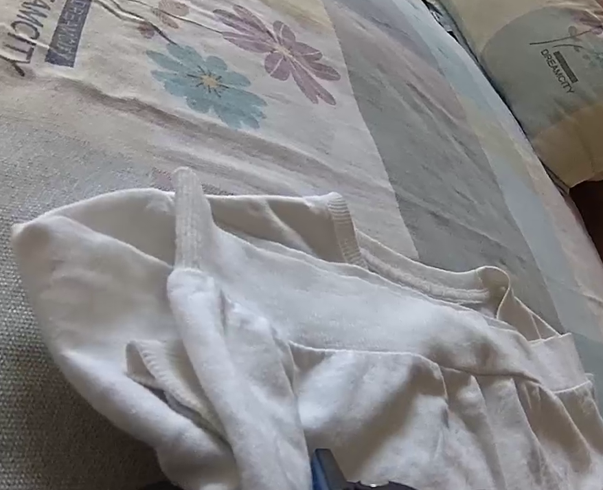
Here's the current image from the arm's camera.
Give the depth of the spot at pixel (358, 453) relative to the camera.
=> 156 millimeters, roughly.
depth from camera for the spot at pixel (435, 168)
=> 415 millimeters or so.
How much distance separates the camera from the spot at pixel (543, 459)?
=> Around 259 millimeters.
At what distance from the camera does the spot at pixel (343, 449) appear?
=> Somewhere near 151 millimeters.
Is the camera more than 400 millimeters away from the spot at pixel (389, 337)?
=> Nope
